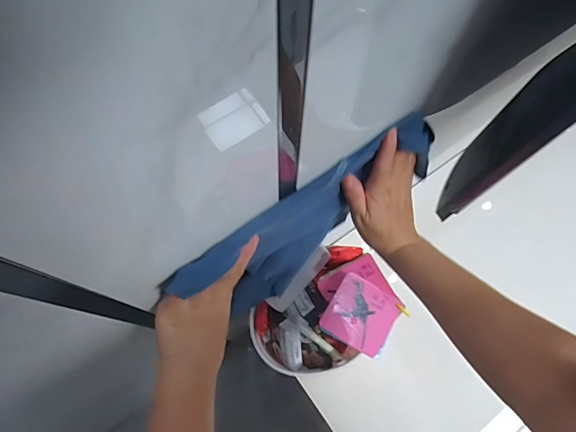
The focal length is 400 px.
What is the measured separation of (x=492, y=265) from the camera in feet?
6.522

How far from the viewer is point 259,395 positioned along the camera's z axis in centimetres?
112.6

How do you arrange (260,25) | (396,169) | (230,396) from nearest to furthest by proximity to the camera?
(260,25) < (396,169) < (230,396)

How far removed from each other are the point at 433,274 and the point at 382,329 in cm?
17.3

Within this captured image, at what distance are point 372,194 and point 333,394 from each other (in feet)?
1.337

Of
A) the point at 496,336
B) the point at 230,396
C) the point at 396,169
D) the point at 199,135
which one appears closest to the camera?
the point at 199,135

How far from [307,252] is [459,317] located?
0.595 feet

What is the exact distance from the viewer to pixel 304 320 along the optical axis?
0.582m

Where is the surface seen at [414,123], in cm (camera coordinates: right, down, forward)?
(12.9, -9.5, 40.4)

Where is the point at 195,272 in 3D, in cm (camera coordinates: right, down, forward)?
(-8.2, 5.1, 35.2)

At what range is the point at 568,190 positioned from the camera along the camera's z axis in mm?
1948

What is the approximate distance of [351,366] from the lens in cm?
69.3

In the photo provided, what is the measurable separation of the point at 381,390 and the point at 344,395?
0.063 m

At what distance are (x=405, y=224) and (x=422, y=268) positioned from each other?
6.0 centimetres

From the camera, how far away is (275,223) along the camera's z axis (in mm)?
389

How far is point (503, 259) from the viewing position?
200.4cm

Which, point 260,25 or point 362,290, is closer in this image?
point 260,25

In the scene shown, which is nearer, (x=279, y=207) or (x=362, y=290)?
(x=279, y=207)

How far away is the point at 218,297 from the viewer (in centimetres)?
40.4

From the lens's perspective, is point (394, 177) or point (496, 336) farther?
point (394, 177)

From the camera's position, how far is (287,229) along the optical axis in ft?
1.427

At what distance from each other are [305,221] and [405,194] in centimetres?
12.0

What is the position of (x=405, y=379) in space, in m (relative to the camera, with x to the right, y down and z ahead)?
(0.199, 0.278, 0.672)
